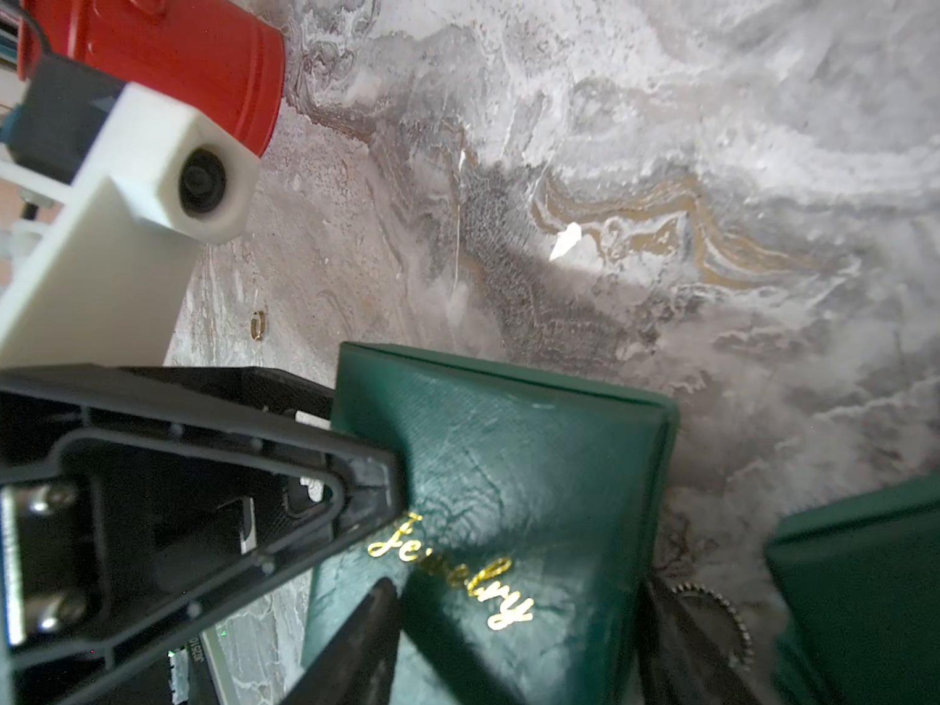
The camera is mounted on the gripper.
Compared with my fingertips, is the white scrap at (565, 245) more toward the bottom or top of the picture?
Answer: Top
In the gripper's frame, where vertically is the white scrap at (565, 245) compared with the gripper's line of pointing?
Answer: 6.2 cm up
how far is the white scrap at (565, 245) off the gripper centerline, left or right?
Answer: 1.2 cm to the right
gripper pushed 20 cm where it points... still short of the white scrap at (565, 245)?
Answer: No
